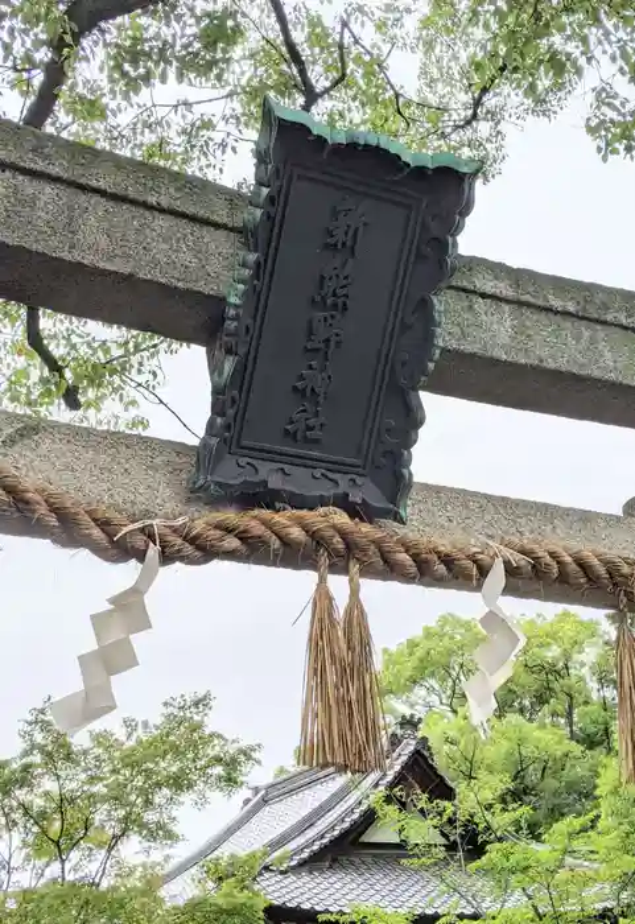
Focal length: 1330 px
> Report the point-to-point distance between the straw tassel at x=325, y=684 and the green copper roof on plaque at x=357, y=140. (Unit: feet) Round it. Just the number.
5
> Where along the depth axis is the white zigzag paper streamer at x=108, y=652, counting from the camera, in feet? Round it. Just the number.
10
> In the real world, how long is the green copper roof on plaque at x=357, y=140, in feet? Round it. Just the number.
2
> What's the distance to the black plaque at x=333, y=321 from the camera position, in feet? Round it. Just the number.
12
> is the black plaque at x=333, y=321 thinner than 3 feet across
yes
